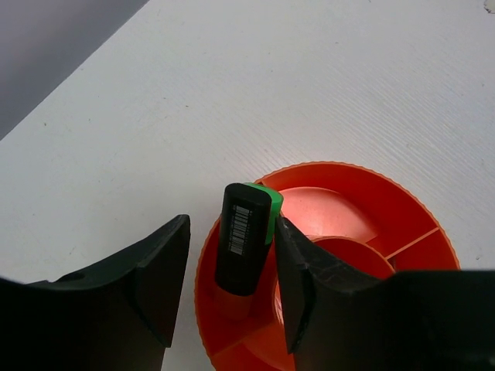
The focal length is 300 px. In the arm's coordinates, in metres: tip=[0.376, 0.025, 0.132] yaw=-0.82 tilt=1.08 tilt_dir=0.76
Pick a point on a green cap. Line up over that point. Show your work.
Green cap: pixel (244, 236)
Spot straight below the gripper: (231, 223)
Gap right in the picture ≈ 0.007 m
Gap up in the picture ≈ -0.006 m
Picture right, in the arm's axes = (cos(yaw), sin(yaw)) = (cos(-0.82), sin(-0.82)) = (0.682, -0.731)
Picture up, in the arm's axes = (-sin(yaw), cos(yaw)) = (0.731, 0.682)
Move = gap right × picture right + gap up × picture up = 0.007 × (0.682, -0.731) + (-0.006) × (0.731, 0.682) = (0.000, -0.009) m
Target = tip + move = (0.376, 0.025) + (0.000, -0.009) = (0.376, 0.016) m
Length of the move = √(0.000² + (-0.009)²) = 0.009 m
Lined up to begin with (within 0.02 m)? 0.009 < 0.02, so yes
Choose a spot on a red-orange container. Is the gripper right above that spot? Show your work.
Red-orange container: pixel (364, 174)
Spot straight below the gripper: (231, 223)
Gap right in the picture ≈ 0.078 m
Gap up in the picture ≈ 0.031 m
Picture right, in the arm's axes = (cos(yaw), sin(yaw)) = (cos(-0.82), sin(-0.82)) = (0.682, -0.731)
Picture up, in the arm's axes = (-sin(yaw), cos(yaw)) = (0.731, 0.682)
Move = gap right × picture right + gap up × picture up = 0.078 × (0.682, -0.731) + 0.031 × (0.731, 0.682) = (0.076, -0.036) m
Target = tip + move = (0.376, 0.025) + (0.076, -0.036) = (0.452, -0.011) m
Length of the move = √(0.076² + (-0.036)²) = 0.084 m
Lined up (within 0.02 m)? 0.084 ≥ 0.02, so no
